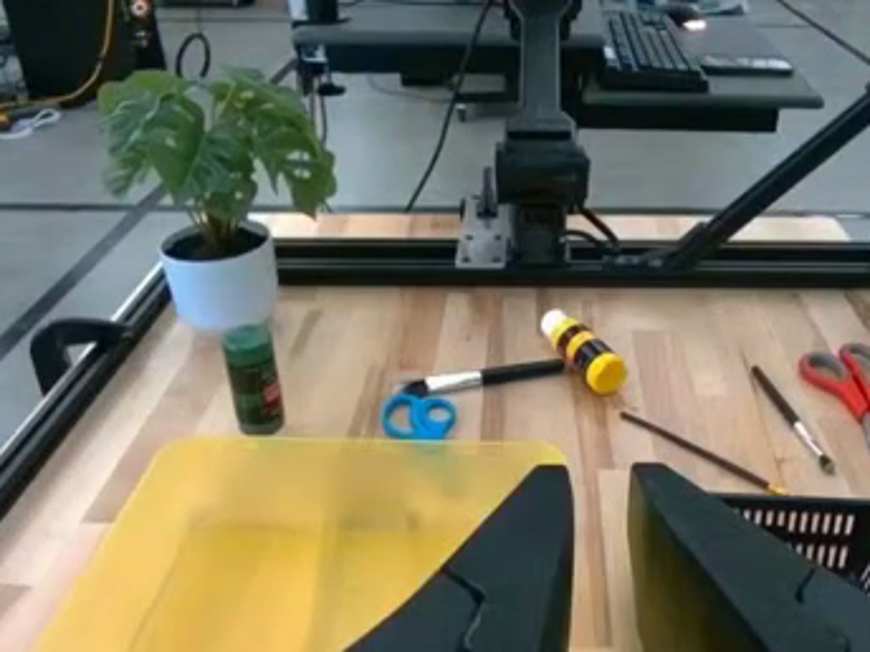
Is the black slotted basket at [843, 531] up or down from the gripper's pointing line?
The gripper should go down.
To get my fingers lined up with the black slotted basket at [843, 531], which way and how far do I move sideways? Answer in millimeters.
Probably 180 mm right.
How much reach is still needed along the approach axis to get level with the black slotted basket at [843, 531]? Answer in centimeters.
33 cm along the approach axis.
